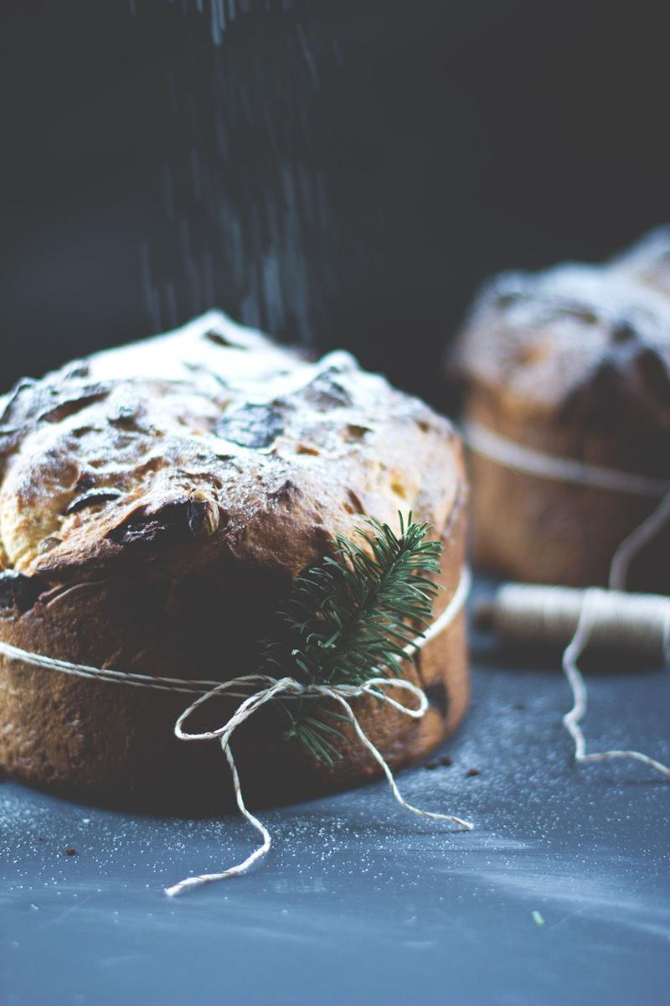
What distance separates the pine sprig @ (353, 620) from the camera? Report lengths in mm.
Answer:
From where the picture was taken, the pine sprig @ (353, 620) is about 498 millimeters away.
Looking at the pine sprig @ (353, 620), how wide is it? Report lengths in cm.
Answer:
To grasp the pine sprig @ (353, 620), the gripper must open about 4.0 centimeters.
